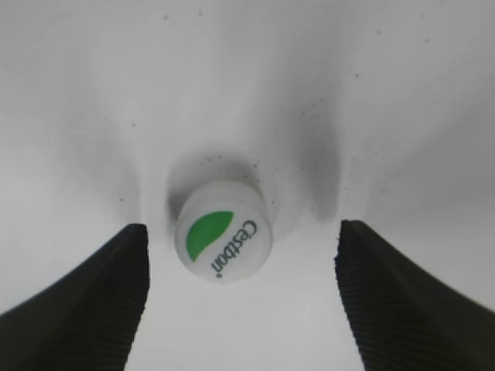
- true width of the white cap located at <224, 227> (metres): 0.030
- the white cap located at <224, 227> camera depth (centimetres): 11.4
